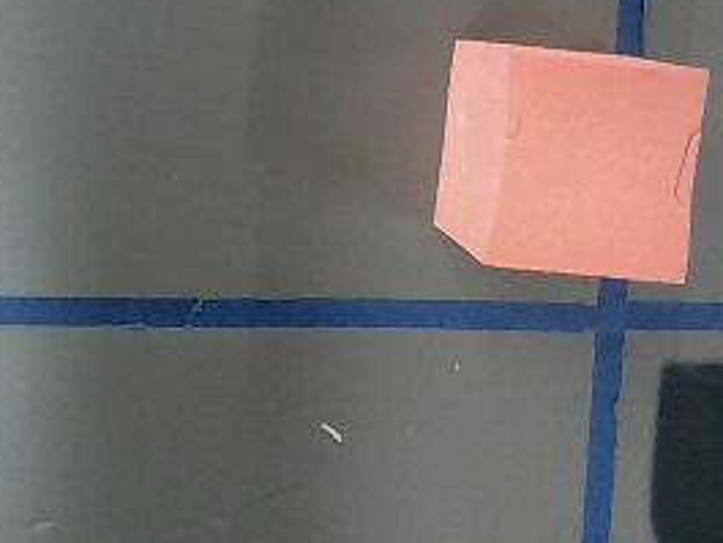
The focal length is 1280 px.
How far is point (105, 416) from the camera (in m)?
0.448
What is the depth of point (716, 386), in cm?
13.4
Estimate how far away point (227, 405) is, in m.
0.450
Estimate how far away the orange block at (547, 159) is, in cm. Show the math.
True span ~ 8.3 cm
Opposite edges: (442, 148), (694, 175)
Span in pixels = sqrt((694 - 442)**2 + (175 - 148)**2) = 253 px
Distance from the camera = focal length * true span / span in pixels = 1280 * 8.3 / 253 = 42.0 cm
